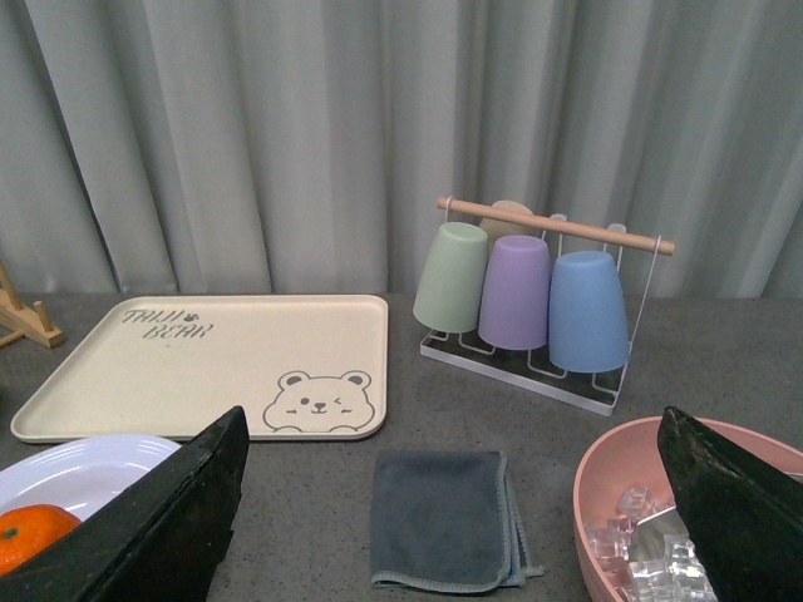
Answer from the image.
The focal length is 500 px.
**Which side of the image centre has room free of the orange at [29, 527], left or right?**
right

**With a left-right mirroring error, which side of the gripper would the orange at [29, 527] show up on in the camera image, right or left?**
right

